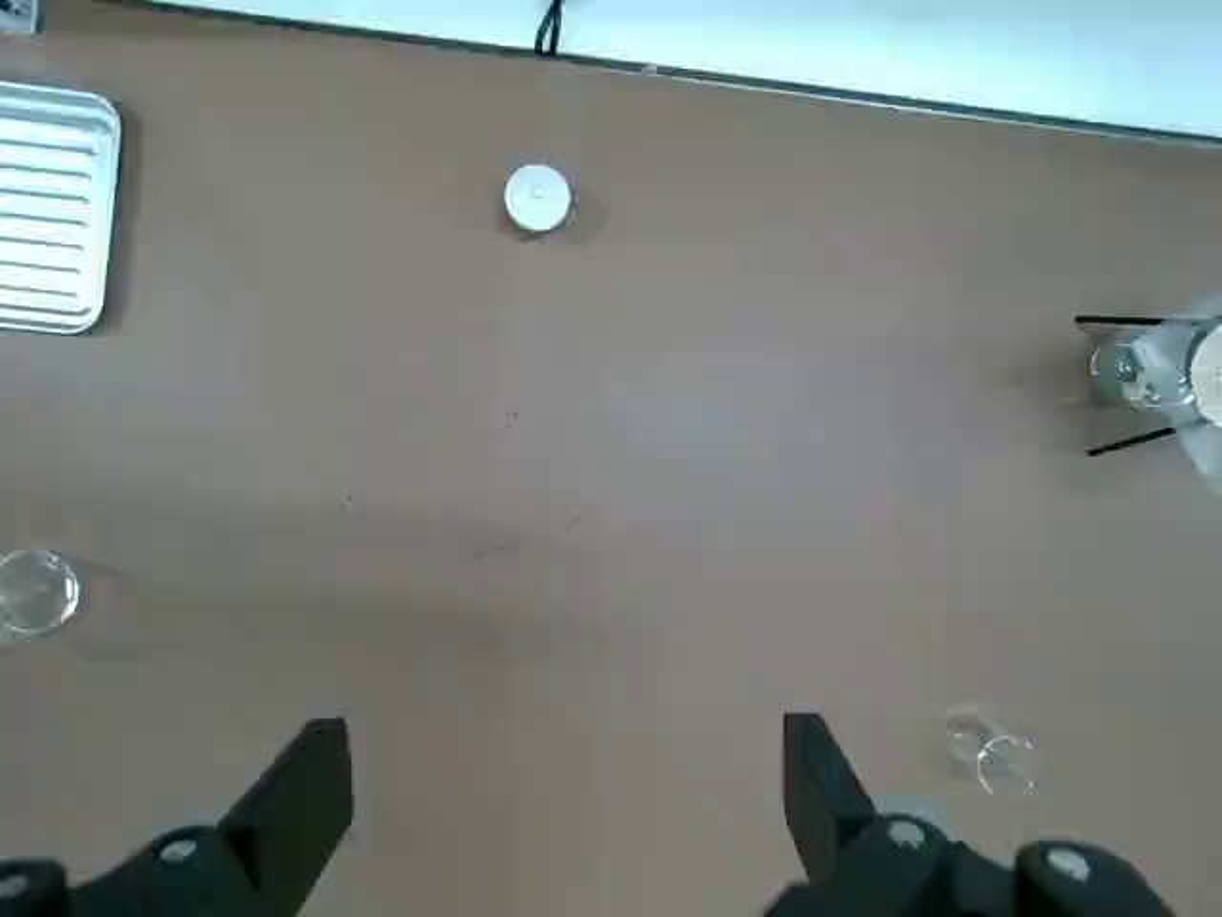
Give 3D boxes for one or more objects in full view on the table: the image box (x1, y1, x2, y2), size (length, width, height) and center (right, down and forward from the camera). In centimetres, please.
1. clear glass cup: [1090, 325, 1195, 411]; [6.1, 3.9, 11.0]; [40.2, -6.6, 58.0] cm

